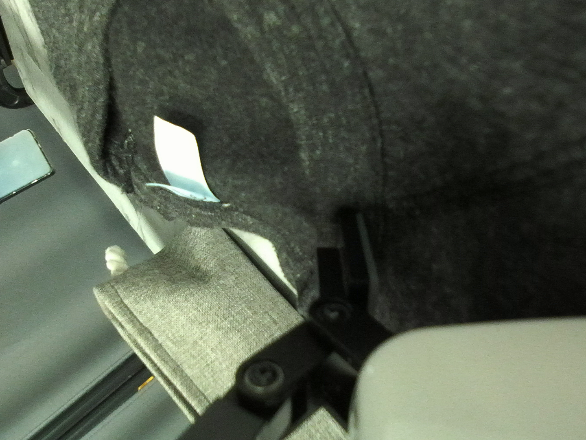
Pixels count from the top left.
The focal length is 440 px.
Q1. In the actual world, the point at <308, 50> is how far from the point at <188, 179>? Use inches.
A1. 3.1 in

Q2. The point at <188, 179> closer than 3 in to the lens?
A2. no

Q3. What's the z-distance of the point at <308, 50> from the camera? Use inches.
A3. 4.6 in

Q4. From the point at <221, 95>, how far is the point at <33, 57>? Use inches.
A4. 20.6 in

Q5. Which is closer to where the photo was taken from, the point at <92, 91> or the point at <364, 71>?
A5. the point at <364, 71>

